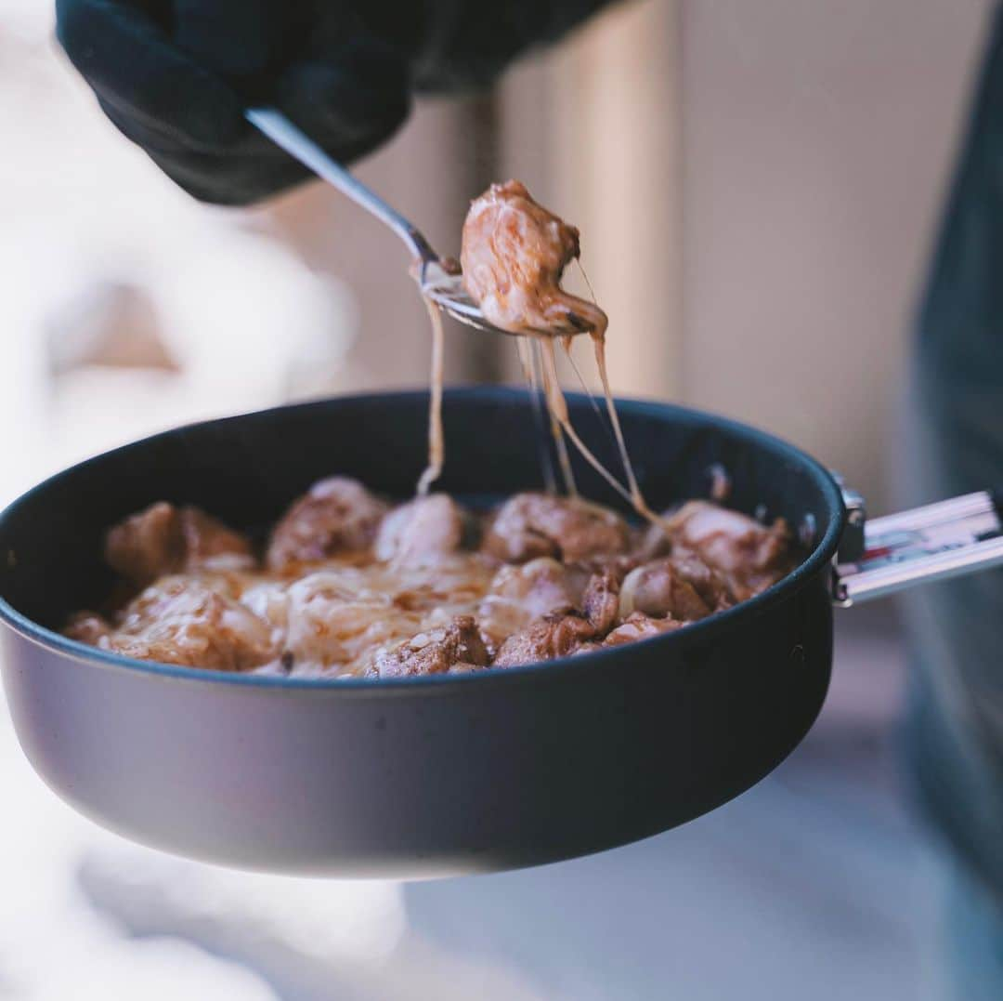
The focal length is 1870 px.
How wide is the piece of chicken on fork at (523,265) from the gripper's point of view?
approx. 2.5 centimetres

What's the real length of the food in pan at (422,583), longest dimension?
approx. 16.3 centimetres

